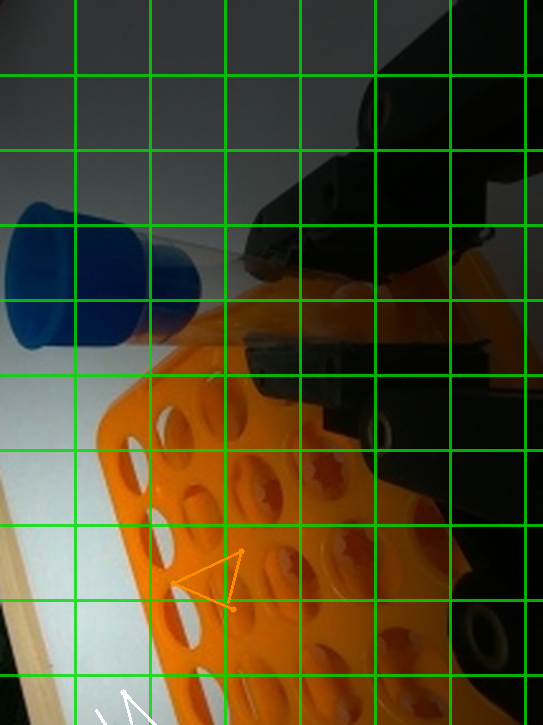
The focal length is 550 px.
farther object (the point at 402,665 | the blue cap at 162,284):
The point at 402,665
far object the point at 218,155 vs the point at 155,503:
The point at 218,155
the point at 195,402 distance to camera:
14.7 centimeters
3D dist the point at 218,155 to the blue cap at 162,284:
16.2 centimeters
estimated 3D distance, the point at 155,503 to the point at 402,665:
8.1 centimeters
